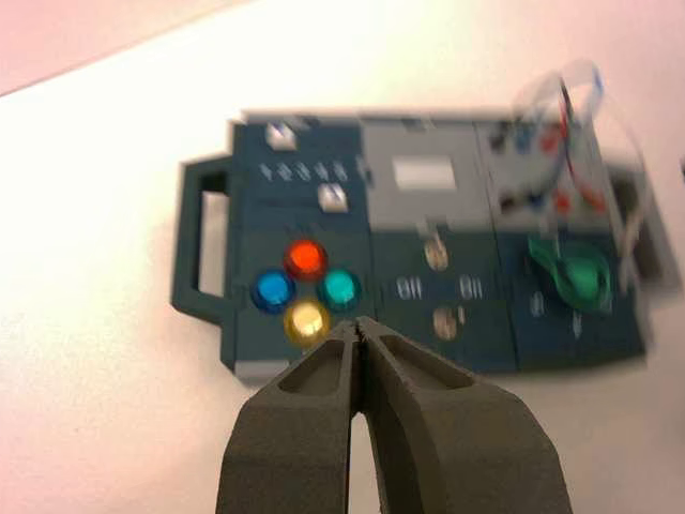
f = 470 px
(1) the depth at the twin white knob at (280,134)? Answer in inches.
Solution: Approx. 14.7 in
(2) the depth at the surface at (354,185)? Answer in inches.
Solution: Approx. 14.5 in
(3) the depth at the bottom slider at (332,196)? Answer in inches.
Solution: Approx. 14.2 in
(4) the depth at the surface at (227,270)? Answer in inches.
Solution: Approx. 13.1 in
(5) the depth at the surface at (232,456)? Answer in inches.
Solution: Approx. 2.7 in
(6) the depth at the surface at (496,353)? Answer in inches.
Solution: Approx. 13.0 in
